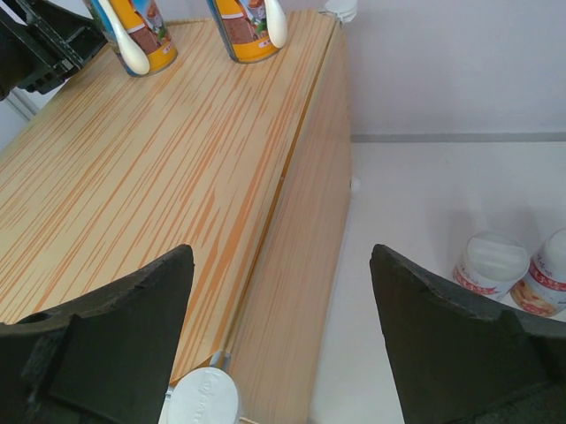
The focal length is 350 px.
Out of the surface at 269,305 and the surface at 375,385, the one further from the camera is the surface at 375,385.
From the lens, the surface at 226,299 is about 20 centimeters away.
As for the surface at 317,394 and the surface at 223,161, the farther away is the surface at 317,394.
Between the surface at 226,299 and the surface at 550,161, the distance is 63 centimeters.
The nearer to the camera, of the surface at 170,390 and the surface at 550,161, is the surface at 170,390.
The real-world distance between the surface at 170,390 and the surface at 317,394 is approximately 33 centimeters.
